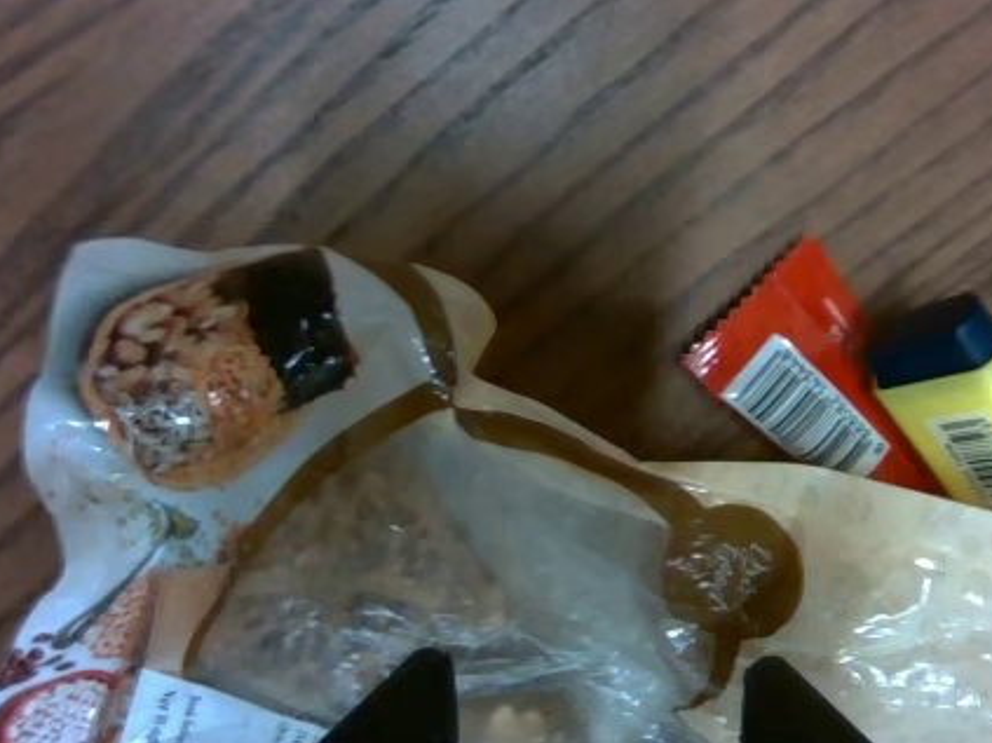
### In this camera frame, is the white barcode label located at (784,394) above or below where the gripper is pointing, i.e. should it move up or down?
up

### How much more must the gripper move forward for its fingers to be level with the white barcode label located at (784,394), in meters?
0.065

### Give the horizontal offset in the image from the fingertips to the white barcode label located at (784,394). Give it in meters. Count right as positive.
0.034

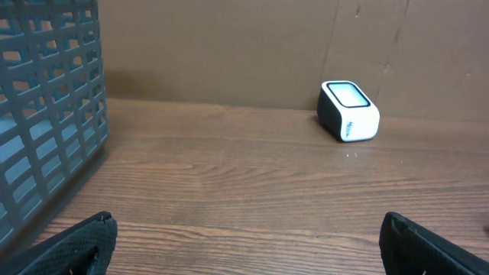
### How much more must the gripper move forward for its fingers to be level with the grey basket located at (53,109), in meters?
0.170

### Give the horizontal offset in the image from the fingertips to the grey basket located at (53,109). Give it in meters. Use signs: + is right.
-0.198

